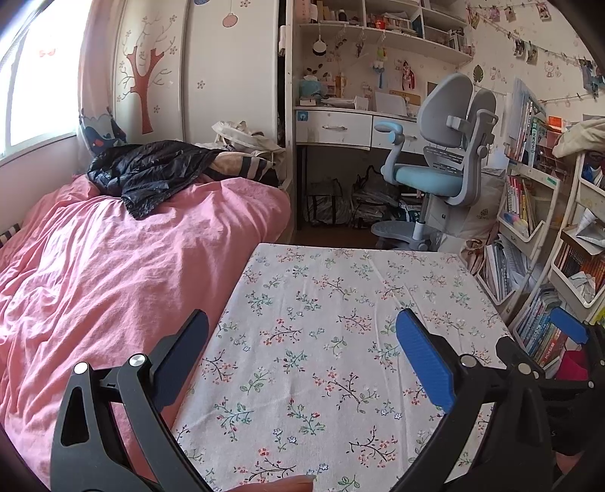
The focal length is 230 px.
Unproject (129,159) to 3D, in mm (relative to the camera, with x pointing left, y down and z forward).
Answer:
(815, -409, 827)

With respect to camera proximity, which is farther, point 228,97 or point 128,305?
point 228,97

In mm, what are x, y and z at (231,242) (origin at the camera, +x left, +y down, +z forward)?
(146, -9, 477)

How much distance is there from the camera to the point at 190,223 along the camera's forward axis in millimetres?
498

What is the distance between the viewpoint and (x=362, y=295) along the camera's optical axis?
0.389 m

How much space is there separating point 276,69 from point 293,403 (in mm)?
1302

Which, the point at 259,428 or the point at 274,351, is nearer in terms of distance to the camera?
the point at 259,428

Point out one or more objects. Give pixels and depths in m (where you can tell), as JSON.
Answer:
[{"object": "pink cover", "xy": [94, 284]}, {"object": "white desk", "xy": [332, 124], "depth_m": 1.101}, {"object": "black jacket", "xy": [151, 170], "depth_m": 0.683}, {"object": "white floral cloth", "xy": [321, 321], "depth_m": 0.338}]

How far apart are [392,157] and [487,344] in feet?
2.452

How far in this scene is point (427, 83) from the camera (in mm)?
1259

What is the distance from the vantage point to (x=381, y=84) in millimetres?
1302

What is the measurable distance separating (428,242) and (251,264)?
915mm

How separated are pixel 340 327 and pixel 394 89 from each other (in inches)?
68.34

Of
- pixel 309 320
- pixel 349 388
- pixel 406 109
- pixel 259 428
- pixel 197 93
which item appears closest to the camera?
pixel 259 428

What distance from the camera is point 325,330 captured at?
32.3cm

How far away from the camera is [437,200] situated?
1.180m

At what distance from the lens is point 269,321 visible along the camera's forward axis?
1.099 ft

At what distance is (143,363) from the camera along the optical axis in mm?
62
